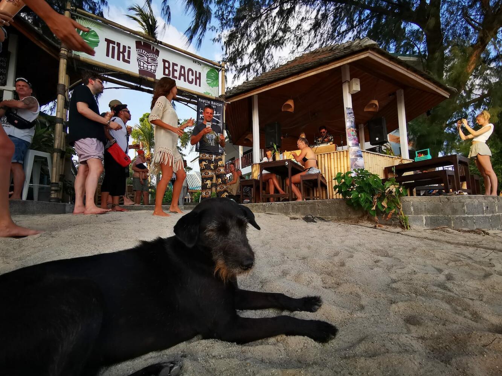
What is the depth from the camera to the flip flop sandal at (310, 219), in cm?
591.0
